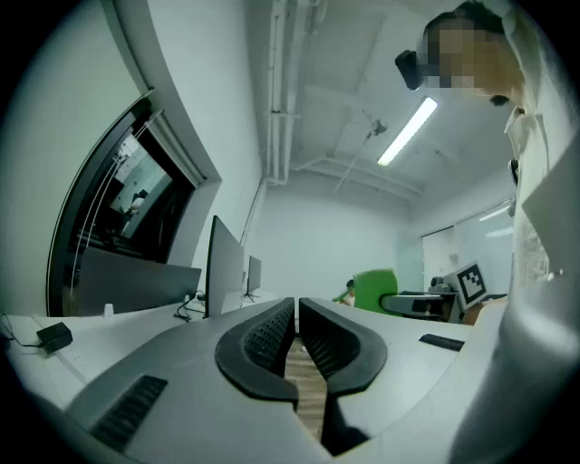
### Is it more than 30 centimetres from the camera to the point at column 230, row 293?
Yes.

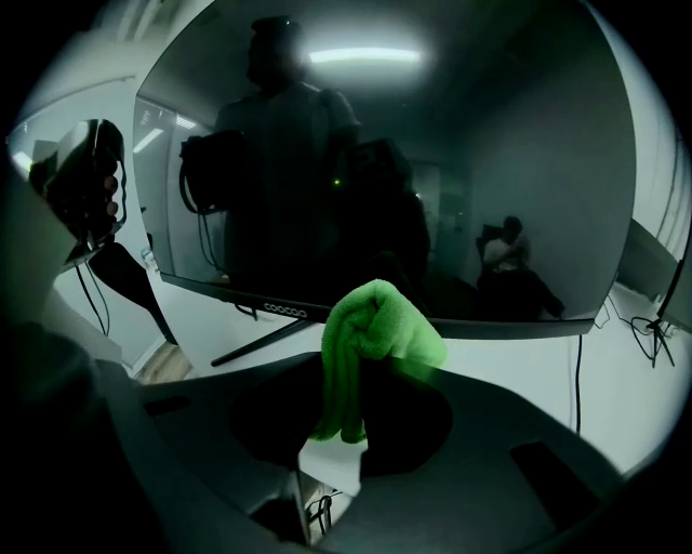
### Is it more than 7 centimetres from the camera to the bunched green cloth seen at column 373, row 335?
Yes.

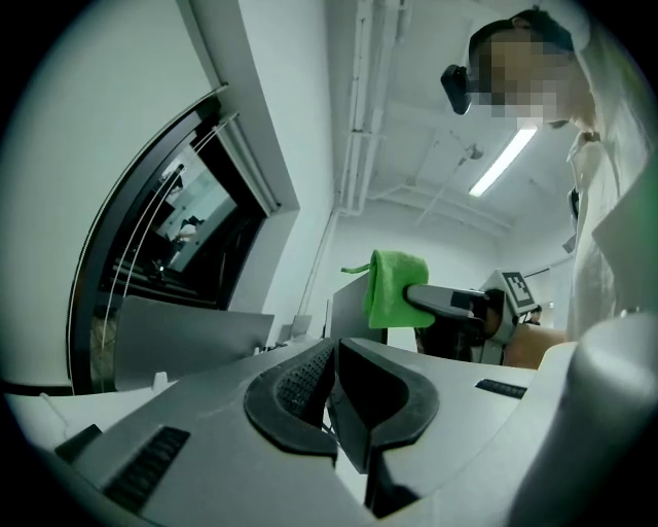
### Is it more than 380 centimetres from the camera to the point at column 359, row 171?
No.

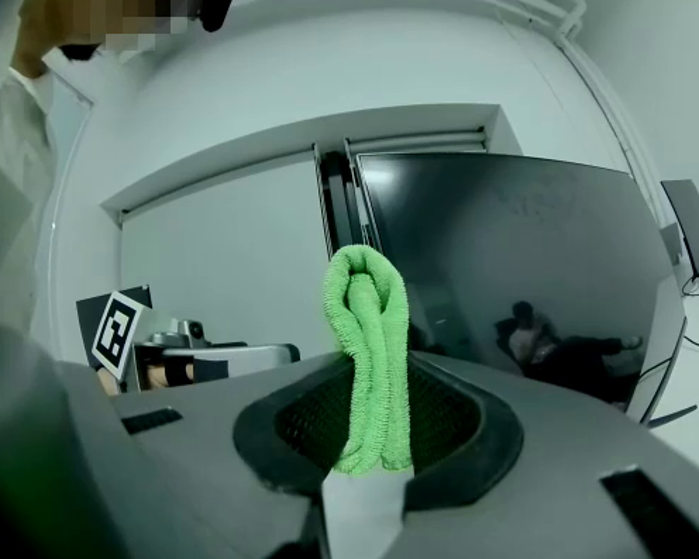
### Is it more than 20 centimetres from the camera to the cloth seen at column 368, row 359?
No.

